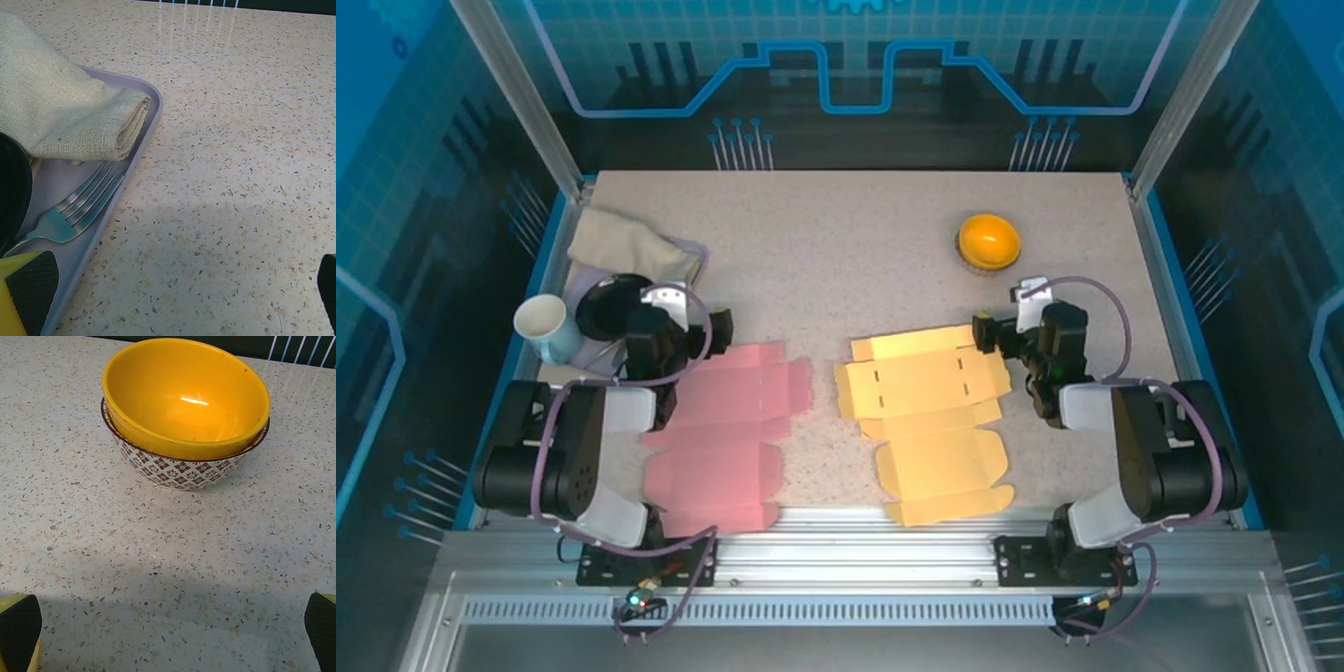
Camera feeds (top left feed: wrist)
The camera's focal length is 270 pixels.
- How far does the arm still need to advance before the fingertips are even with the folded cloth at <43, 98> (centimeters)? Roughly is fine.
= 13
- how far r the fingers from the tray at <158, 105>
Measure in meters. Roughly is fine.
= 0.18
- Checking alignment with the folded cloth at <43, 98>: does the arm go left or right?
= left
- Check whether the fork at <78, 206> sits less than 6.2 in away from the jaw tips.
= Yes.
